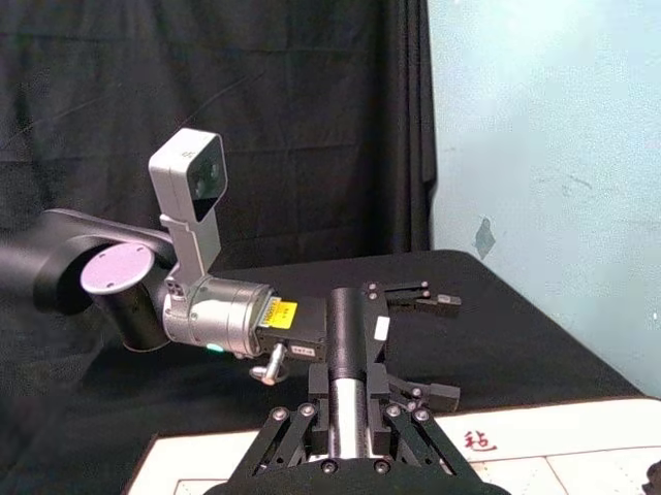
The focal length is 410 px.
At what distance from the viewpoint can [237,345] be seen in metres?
0.31

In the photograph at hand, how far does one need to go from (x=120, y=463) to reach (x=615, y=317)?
510 mm

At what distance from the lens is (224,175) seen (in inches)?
10.13

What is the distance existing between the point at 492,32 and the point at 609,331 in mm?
462

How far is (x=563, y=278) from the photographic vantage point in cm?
50.9

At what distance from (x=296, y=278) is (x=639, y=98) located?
1.703 ft

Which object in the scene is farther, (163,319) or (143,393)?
(143,393)

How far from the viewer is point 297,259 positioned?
959 mm

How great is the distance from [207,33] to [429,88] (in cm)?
45.5

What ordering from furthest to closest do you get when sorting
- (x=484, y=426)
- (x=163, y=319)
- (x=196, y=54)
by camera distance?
(x=196, y=54) → (x=484, y=426) → (x=163, y=319)

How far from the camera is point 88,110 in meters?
0.72

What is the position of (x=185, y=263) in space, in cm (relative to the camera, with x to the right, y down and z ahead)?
(-9.9, 1.1, 28.1)

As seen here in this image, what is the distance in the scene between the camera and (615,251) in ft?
1.39

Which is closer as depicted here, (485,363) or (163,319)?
(163,319)

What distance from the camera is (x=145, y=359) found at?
50.6 cm

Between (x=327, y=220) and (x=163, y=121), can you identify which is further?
(x=327, y=220)

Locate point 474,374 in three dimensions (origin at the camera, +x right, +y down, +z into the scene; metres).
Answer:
(0.157, 0.137, 0.435)

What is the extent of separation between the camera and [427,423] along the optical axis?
128mm

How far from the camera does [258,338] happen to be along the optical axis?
309 millimetres

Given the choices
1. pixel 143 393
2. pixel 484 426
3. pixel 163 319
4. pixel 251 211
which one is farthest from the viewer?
pixel 251 211

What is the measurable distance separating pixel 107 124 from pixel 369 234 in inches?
23.61

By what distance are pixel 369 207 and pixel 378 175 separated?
0.258 ft

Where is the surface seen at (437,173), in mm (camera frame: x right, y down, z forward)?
(243, -164, 902)
